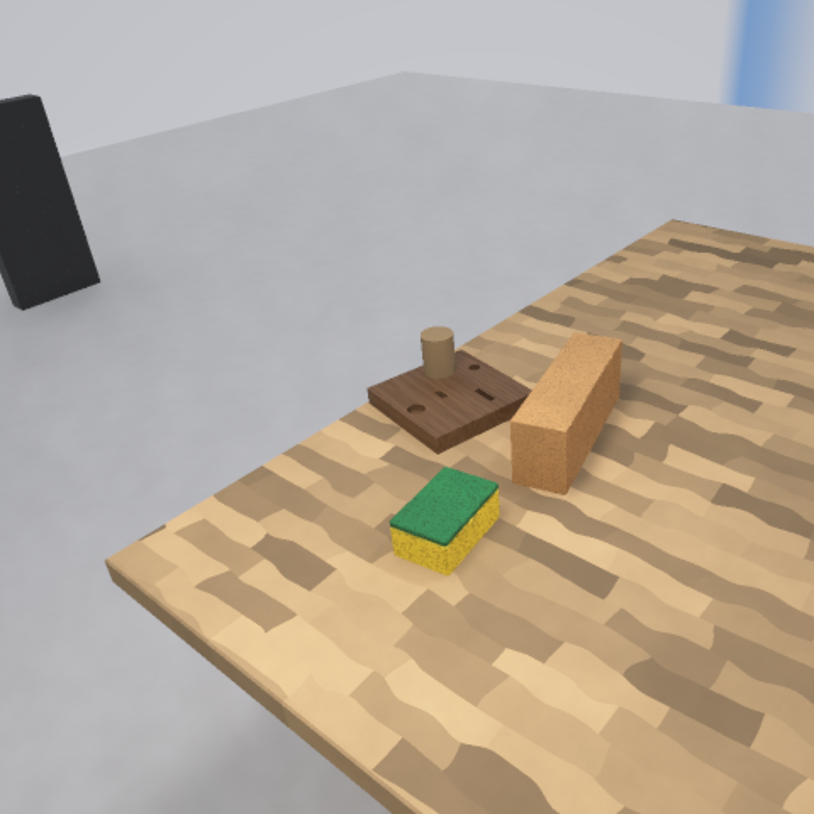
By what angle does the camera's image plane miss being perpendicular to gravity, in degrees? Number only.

58

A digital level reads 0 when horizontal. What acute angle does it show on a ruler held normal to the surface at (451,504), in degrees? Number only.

90

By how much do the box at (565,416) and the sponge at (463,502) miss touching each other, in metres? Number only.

0.048

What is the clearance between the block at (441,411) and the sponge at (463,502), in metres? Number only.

0.076

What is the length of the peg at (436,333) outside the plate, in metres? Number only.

0.048

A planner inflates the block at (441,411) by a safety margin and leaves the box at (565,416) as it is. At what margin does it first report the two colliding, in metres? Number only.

0.027

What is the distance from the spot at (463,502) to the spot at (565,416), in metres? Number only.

0.128

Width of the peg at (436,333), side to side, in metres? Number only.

0.038

